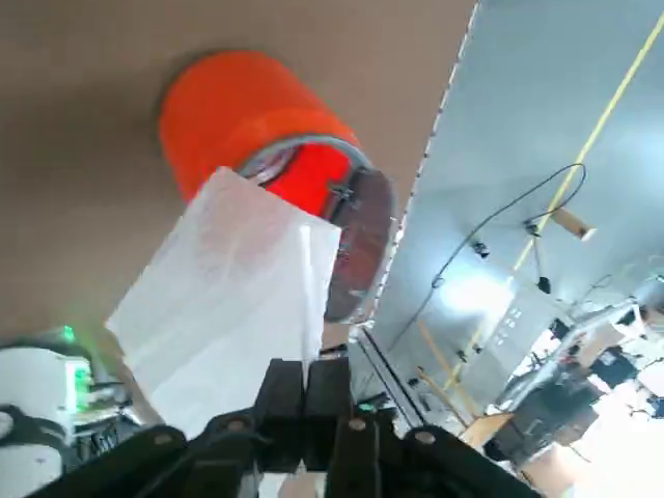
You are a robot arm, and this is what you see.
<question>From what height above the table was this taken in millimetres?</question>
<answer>480 mm</answer>
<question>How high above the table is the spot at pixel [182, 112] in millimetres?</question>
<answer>75 mm</answer>
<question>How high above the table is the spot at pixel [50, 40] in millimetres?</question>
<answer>0 mm</answer>
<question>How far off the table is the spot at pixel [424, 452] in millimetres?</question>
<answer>459 mm</answer>
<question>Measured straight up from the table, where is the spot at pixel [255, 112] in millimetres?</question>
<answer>156 mm</answer>
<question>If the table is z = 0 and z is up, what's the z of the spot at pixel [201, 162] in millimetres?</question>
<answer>161 mm</answer>
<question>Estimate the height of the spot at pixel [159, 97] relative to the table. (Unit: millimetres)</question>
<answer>0 mm</answer>
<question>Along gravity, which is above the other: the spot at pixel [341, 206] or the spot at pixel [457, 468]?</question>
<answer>The spot at pixel [457, 468]</answer>
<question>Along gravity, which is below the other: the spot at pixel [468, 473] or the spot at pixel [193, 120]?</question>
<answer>The spot at pixel [193, 120]</answer>
